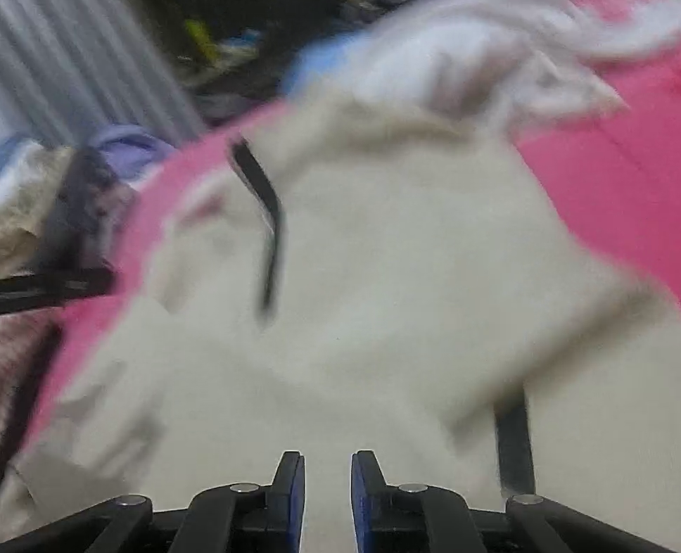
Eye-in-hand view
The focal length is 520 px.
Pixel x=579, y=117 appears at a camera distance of 41.9 centimeters.
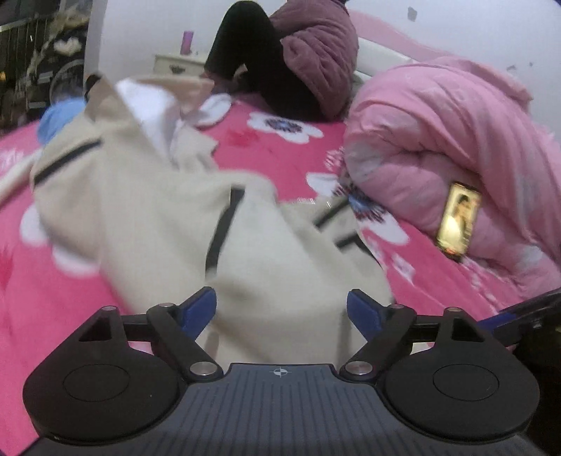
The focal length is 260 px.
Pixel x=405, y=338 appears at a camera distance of 7.4 centimeters.
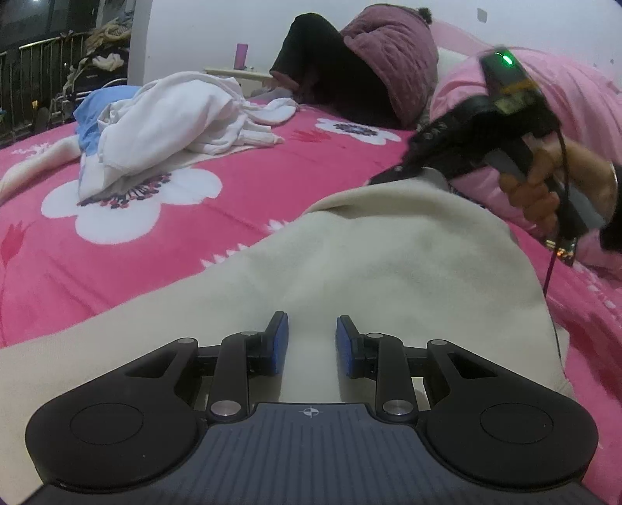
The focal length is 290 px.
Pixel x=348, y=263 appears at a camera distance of 16.8 centimeters.
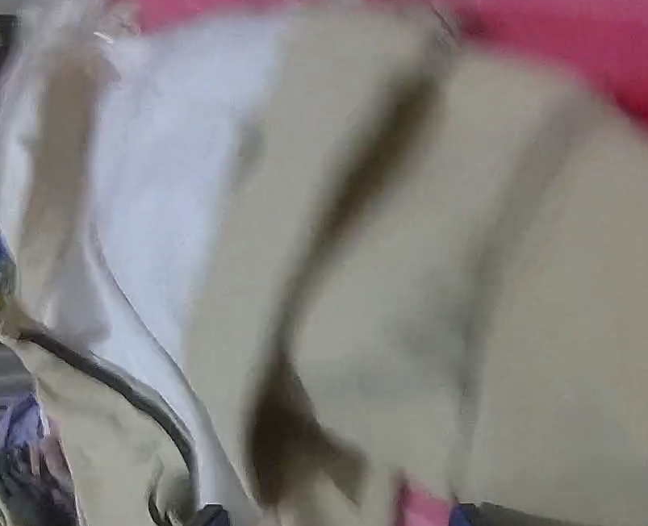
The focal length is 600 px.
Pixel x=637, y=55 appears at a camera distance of 12.6 centimeters.
